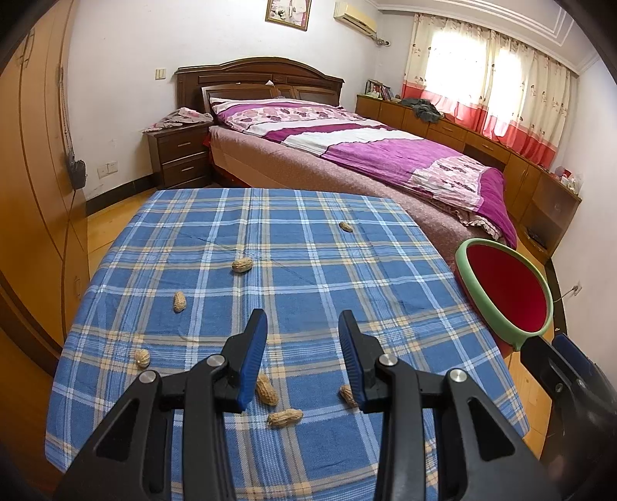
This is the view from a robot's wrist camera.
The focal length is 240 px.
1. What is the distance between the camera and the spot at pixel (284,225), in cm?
39.3
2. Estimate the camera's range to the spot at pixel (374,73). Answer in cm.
283.9
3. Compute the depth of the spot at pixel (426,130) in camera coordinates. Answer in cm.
248.5
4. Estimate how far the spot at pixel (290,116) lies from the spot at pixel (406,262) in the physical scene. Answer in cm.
179.0
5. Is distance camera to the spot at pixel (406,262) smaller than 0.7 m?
Yes
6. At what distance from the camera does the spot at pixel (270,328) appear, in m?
0.240
